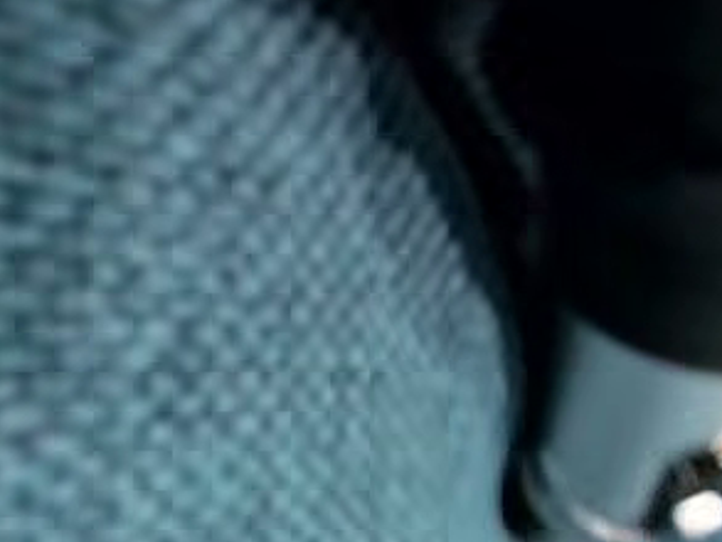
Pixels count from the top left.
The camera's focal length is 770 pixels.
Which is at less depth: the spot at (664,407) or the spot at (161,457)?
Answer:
the spot at (161,457)
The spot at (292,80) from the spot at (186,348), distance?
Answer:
2.2 centimeters
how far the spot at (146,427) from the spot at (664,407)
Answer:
5.1 centimeters
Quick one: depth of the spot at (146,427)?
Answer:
5.4 centimeters
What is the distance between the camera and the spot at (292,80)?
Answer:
6.1 centimeters
